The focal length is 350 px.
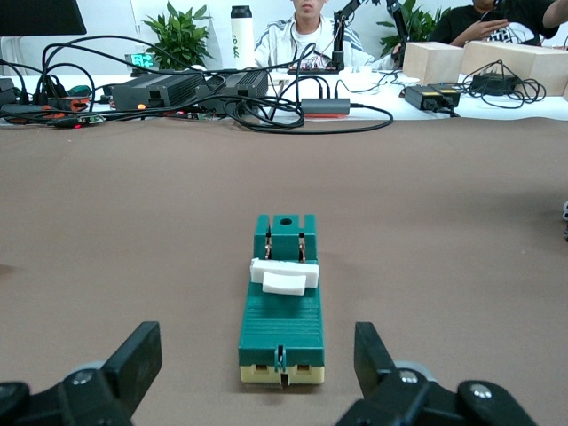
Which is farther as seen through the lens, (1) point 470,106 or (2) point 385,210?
(1) point 470,106

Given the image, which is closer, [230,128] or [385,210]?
[385,210]

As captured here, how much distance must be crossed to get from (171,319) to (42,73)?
29.19 inches

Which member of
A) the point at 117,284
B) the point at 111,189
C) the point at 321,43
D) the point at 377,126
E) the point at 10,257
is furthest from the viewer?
the point at 321,43

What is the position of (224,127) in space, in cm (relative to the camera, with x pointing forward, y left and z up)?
(60.0, 10.9, 15.6)

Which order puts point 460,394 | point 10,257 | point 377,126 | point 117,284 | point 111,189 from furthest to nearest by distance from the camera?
point 377,126
point 111,189
point 10,257
point 117,284
point 460,394

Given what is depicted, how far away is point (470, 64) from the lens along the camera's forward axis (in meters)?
0.92

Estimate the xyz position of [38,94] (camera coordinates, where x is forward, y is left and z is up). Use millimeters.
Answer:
(707, 514, 254)

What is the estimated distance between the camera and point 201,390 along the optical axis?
181 millimetres

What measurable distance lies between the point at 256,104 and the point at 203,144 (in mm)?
171

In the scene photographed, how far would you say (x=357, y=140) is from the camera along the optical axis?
529 millimetres

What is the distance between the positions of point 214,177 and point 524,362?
0.34 m

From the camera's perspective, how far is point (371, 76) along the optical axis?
104.9 cm

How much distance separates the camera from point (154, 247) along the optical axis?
11.62 inches

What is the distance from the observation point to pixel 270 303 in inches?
7.54

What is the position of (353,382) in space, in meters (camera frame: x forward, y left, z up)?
(0.182, -0.036, -0.088)

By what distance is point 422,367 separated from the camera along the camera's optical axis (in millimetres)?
187

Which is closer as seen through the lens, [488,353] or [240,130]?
[488,353]

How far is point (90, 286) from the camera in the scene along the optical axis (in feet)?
0.83

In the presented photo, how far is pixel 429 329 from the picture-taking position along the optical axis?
0.696ft

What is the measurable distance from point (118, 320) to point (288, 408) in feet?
0.42

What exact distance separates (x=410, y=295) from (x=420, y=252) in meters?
0.05

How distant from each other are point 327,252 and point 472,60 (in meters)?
0.90
